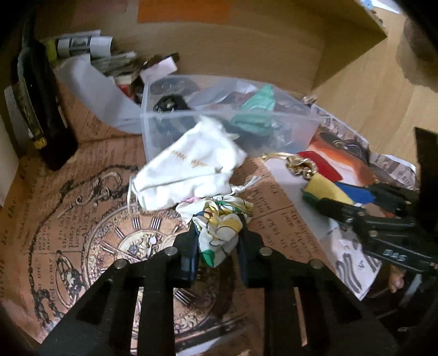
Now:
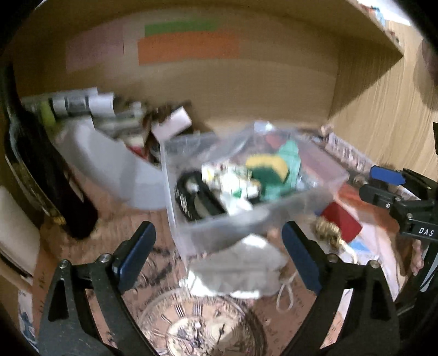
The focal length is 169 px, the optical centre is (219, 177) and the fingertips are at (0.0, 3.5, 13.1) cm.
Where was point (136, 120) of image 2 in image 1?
[128, 60]
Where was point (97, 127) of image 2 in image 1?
[92, 64]
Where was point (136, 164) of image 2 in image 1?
[121, 98]
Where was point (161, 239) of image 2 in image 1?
[133, 158]
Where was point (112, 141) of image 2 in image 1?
[104, 76]
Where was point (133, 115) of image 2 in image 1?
[126, 57]
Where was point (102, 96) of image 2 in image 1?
[103, 37]
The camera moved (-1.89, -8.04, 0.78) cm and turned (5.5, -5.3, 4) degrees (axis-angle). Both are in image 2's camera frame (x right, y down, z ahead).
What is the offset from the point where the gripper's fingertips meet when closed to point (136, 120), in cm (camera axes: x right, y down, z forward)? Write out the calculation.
In image 1: (128, 60)
Lens distortion: too large to triangulate
Depth by eye ≈ 22.6 cm
Right of the camera ≈ -12.7 cm
Down from the camera ≈ -8.6 cm
From the fingertips = (right, down, depth) - fingertips = (-12.7, -8.6, 22.6) - (0.0, 3.5, 13.1) = (-12.7, -12.1, 9.5) cm
Between the fingers? no
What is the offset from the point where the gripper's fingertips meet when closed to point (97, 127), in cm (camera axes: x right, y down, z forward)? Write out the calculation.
In image 1: (92, 64)
Lens distortion: too large to triangulate
Depth by eye ≈ 19.8 cm
Right of the camera ≈ -18.6 cm
Down from the camera ≈ -7.5 cm
From the fingertips = (right, down, depth) - fingertips = (-18.6, -7.5, 19.8) - (0.0, 3.5, 13.1) = (-18.6, -11.0, 6.7) cm
Between the fingers? no
